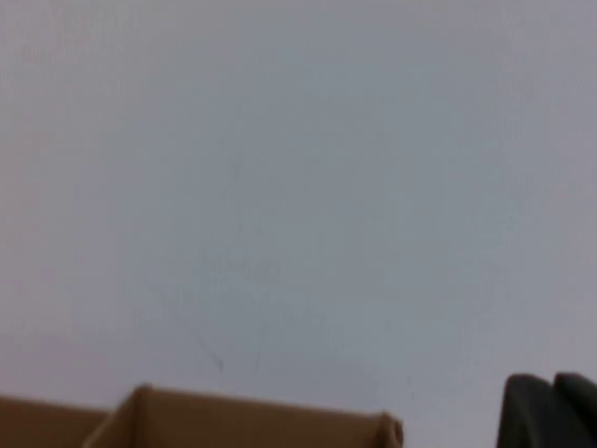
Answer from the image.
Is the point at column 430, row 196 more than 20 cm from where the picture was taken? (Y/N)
Y
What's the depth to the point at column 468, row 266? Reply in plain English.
I'd estimate 52.9 cm.
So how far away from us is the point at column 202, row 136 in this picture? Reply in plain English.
52.8 cm, roughly.
